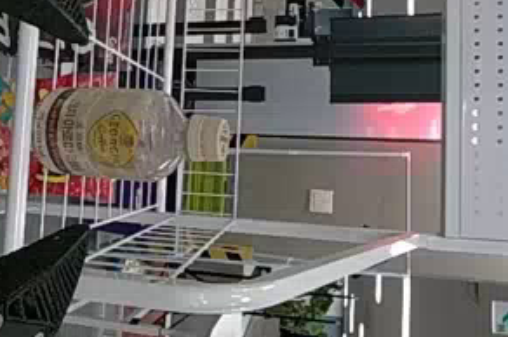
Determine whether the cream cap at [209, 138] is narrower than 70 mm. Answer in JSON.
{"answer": true}
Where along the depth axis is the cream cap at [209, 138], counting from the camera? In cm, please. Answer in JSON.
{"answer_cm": 24.0}
